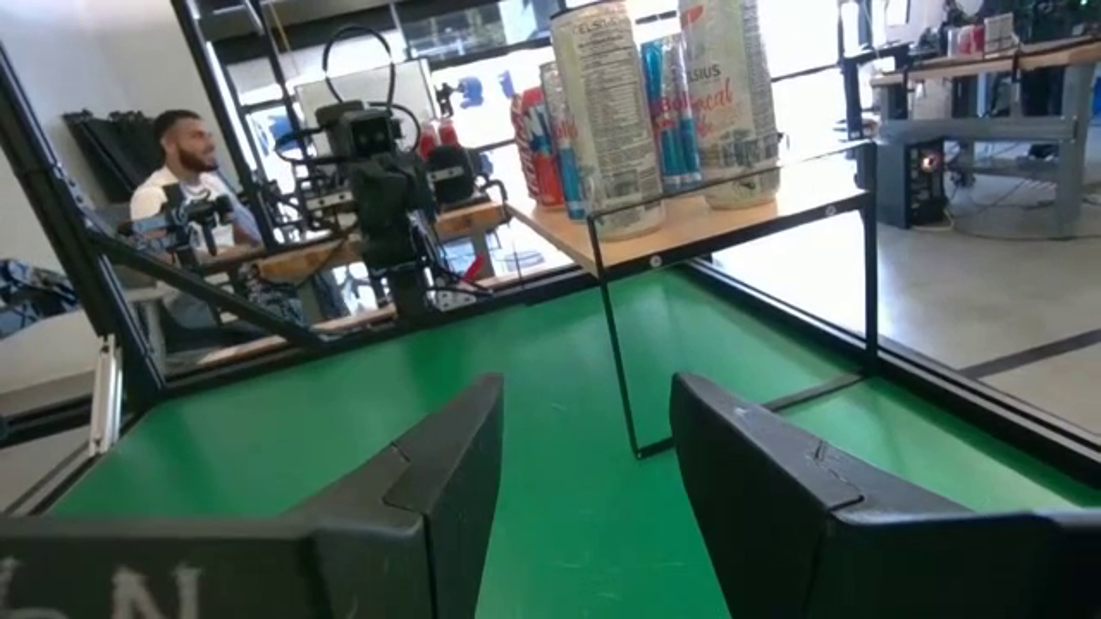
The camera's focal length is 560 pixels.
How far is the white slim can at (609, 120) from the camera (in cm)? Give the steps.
Real size ≈ 5.4 cm
Edges: (576, 127), (647, 113)
Size in the image = sqrt((647 - 576)^2 + (127 - 113)^2) = 72 px
Distance from the camera = focal length * real size / size in the image = 560 * 5.4 / 72 = 42.0 cm
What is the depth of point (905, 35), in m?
3.091
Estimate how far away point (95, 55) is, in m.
3.269
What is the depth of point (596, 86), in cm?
40.0
